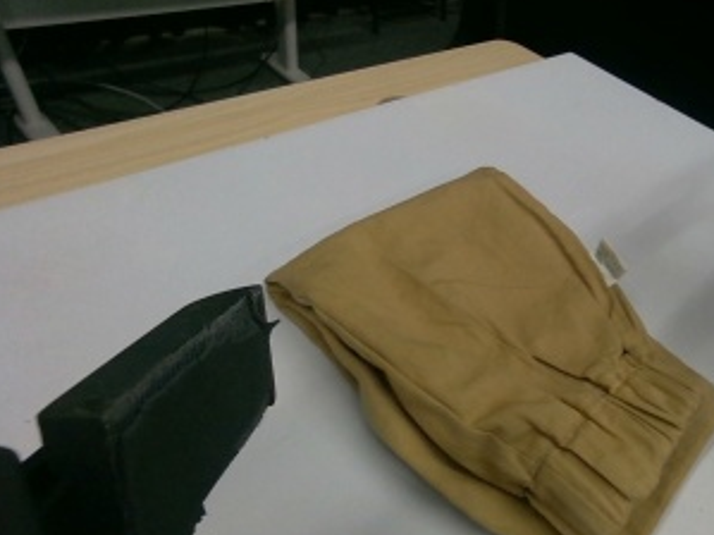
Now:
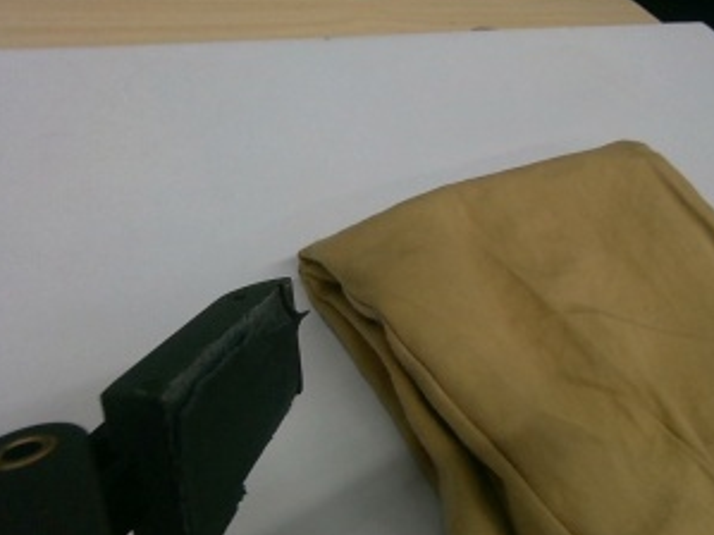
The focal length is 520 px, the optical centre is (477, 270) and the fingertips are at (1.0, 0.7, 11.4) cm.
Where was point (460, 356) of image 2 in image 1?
[359, 314]
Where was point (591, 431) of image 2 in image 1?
[450, 347]
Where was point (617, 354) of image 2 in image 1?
[465, 304]
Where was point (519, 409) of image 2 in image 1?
[403, 341]
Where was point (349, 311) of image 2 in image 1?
[296, 305]
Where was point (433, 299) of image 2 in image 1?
[343, 288]
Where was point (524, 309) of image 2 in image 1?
[407, 287]
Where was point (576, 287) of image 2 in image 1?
[443, 269]
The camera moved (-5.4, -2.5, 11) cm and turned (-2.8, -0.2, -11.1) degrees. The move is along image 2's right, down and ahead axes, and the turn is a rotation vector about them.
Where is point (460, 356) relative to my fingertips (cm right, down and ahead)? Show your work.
Same point in image 1: (359, 314)
Lens distortion: small
With the camera's turn undone = (359, 314) rotated by (2.8, 0.2, 11.1) degrees = (357, 265)
Disparity in x = 357 - 460 = -103 px
Pixels from centre = 357 - 477 = -120 px
Depth = (focal length * move right - pixels from centre * move ahead) / disparity = (520 * (-5.4) - (-120) * 11) / (-103) = (-2808 - (-1320)) / (-103) = -1488 / (-103) = 14.4 cm
Right of the camera = (x - centre x) * depth / focal length = (460 - 477) * 14.4 / 520 = -0.5 cm
Down from the camera = (y - centre y) * depth / focal length = (356 - 270) * 14.4 / 520 = 2.4 cm
Offset = (right, down, depth) - fingertips = (-0.5, 2.4, 14.4) - (1.0, 0.7, 11.4) = (-1.5, 1.7, 3.0) cm
Would closing now pinch that exact spot? no
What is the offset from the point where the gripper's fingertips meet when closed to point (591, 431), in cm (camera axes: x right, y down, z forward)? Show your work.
Same point in image 1: (450, 347)
Lens distortion: small
With the camera's turn undone = (450, 347) rotated by (2.8, 0.2, 11.1) degrees = (440, 315)
Disparity in x = 440 - 591 = -151 px
Pixels from centre = 440 - 477 = -37 px
Depth = (focal length * move right - pixels from centre * move ahead) / disparity = (520 * (-5.4) - (-37) * 11) / (-151) = (-2808 - (-407)) / (-151) = -2401 / (-151) = 15.9 cm
Right of the camera = (x - centre x) * depth / focal length = (591 - 477) * 15.9 / 520 = 3.5 cm
Down from the camera = (y - centre y) * depth / focal length = (431 - 270) * 15.9 / 520 = 4.9 cm
Offset = (right, down, depth) - fingertips = (3.5, 4.9, 15.9) - (1.0, 0.7, 11.4) = (2.5, 4.2, 4.5) cm
Would closing now pinch that exact spot? no
